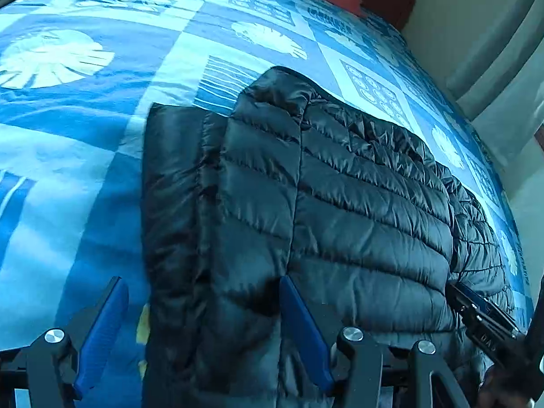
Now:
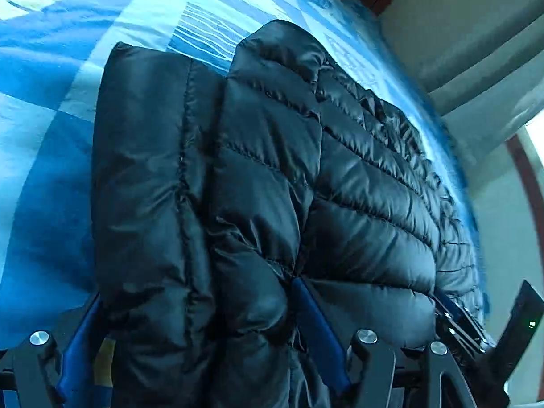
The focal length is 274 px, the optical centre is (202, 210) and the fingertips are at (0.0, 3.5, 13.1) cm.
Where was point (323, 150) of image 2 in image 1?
[302, 163]
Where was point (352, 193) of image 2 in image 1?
[330, 193]
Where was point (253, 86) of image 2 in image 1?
[246, 122]
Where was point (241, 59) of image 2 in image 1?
[239, 104]
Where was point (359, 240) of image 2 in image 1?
[339, 228]
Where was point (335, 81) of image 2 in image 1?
[323, 112]
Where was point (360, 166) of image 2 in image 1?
[336, 176]
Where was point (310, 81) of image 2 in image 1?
[296, 114]
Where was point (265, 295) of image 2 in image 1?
[255, 270]
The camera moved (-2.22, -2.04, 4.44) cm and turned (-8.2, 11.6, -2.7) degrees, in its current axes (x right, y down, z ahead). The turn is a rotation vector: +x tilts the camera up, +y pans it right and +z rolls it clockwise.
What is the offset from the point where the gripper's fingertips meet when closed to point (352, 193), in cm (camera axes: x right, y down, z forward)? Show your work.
Same point in image 1: (330, 193)
Lens distortion: noticeable, but triangulation still works here
Corrected for the turn = (330, 193) rotated by (8.2, -11.6, 2.7) degrees = (270, 160)
Disparity in x = 270 - 352 = -82 px
Pixels from centre = 270 - 202 = 68 px
Depth = (focal length * move right - pixels from centre * move ahead) / disparity = (274 * (-2.22) - 68 * 4.44) / (-82) = (-608.28 - 301.92) / (-82) = -910.2 / (-82) = 11.1 cm
Right of the camera ~ 6.8 cm
Down from the camera ~ -0.8 cm
Offset = (right, down, depth) - fingertips = (6.8, -0.8, 11.1) - (0.0, 3.5, 13.1) = (6.8, -4.3, -2.0) cm
If I closed now, would that point be between the fingertips? no
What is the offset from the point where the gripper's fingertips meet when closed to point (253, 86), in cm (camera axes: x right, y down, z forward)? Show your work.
Same point in image 1: (246, 122)
Lens distortion: noticeable, but triangulation still works here
Corrected for the turn = (246, 122) rotated by (8.2, -11.6, 2.7) degrees = (196, 79)
Disparity in x = 196 - 253 = -57 px
Pixels from centre = 196 - 202 = -6 px
Depth = (focal length * move right - pixels from centre * move ahead) / disparity = (274 * (-2.22) - (-6) * 4.44) / (-57) = (-608.28 - (-26.64)) / (-57) = -581.64 / (-57) = 10.2 cm
Right of the camera ~ 2.0 cm
Down from the camera ~ -5.0 cm
Offset = (right, down, depth) - fingertips = (2.0, -5.0, 10.2) - (0.0, 3.5, 13.1) = (2.0, -8.5, -2.9) cm
If I closed now, would that point be between the fingertips? no
